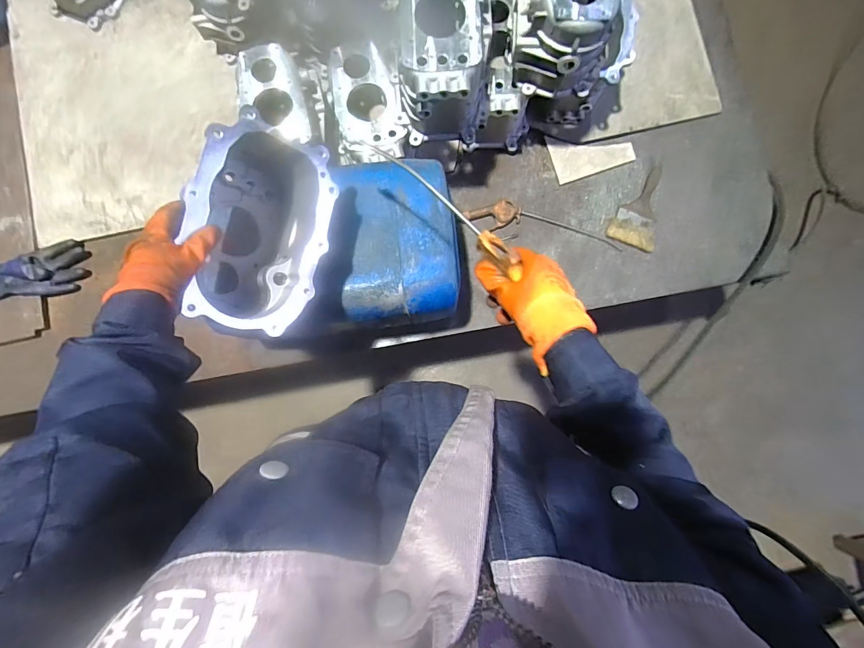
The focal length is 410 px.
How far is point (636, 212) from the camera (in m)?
0.926
